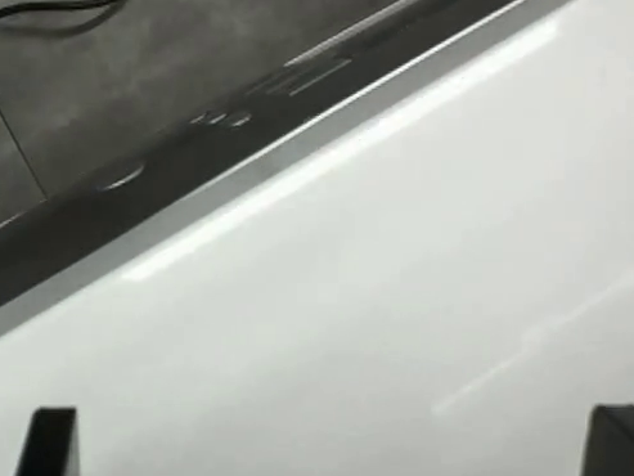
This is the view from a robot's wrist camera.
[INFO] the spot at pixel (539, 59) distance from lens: 0.28 m
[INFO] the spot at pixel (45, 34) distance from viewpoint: 1.02 m
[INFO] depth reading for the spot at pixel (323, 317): 0.25 m
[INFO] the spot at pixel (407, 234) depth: 0.26 m
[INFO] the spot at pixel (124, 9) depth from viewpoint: 1.07 m
